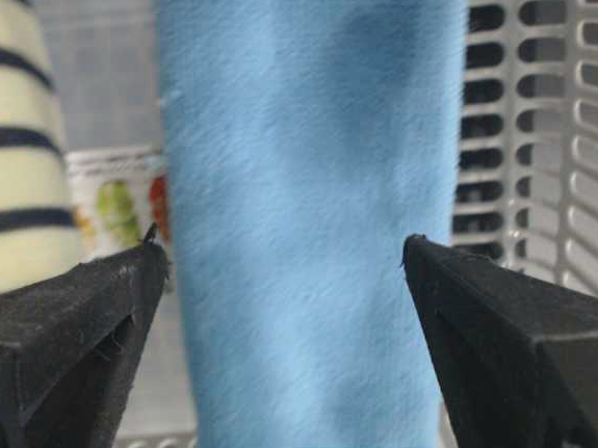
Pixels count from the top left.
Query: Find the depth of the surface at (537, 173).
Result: Around 26 cm.
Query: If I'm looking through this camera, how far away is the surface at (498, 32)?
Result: Around 24 cm.
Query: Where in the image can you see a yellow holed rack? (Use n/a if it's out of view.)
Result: n/a
